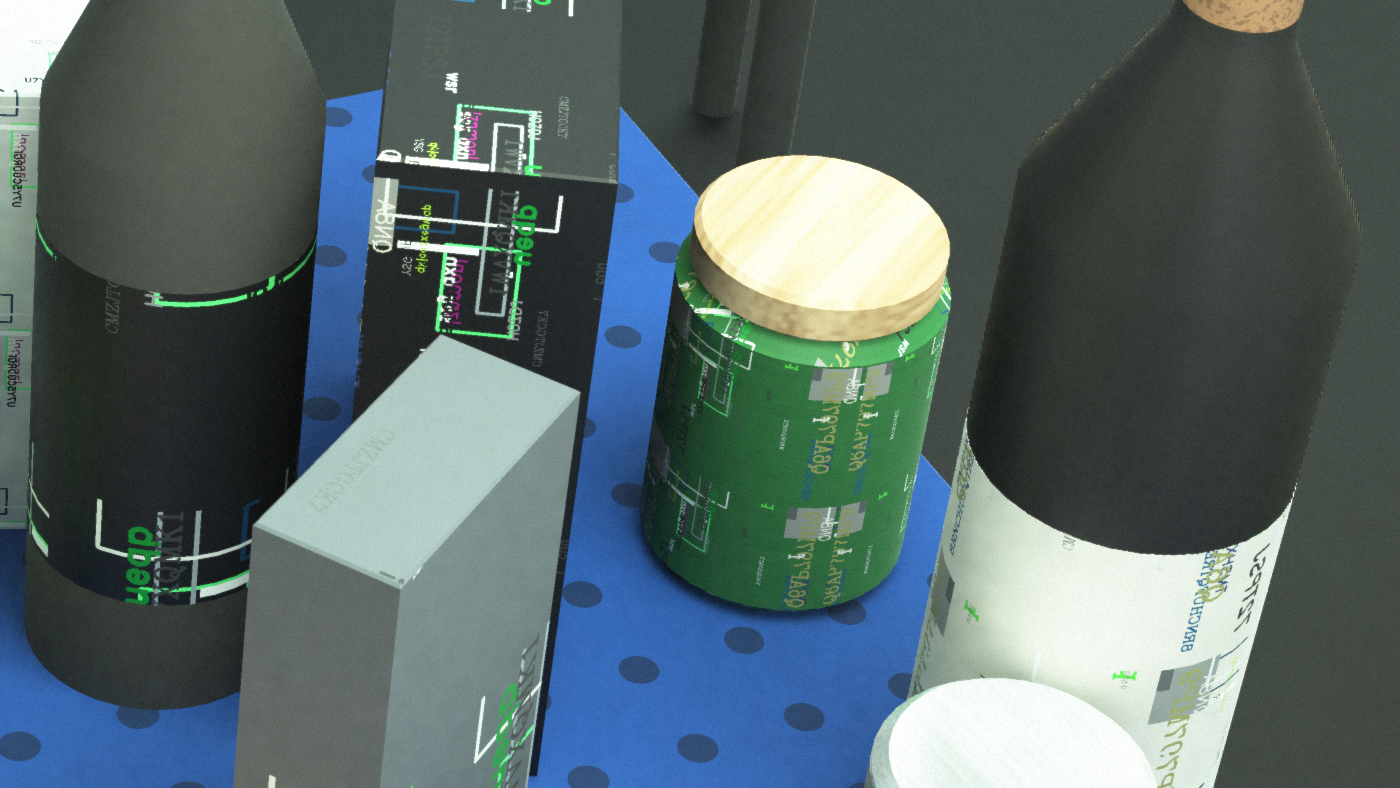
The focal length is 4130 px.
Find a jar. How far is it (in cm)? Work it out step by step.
Position in the image: (795, 383)
Endpoints: (764, 609), (832, 158)
Span in the image = √((832 − 764)² + (609 − 158)²) = 456 px
Real span ≈ 13.7 cm
Depth = focal length × real span ÷ span in the image = 4130 × 13.7 ÷ 456 = 124.1 cm
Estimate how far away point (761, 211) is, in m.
1.210
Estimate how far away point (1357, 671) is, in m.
2.244
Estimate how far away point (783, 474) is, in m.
1.213
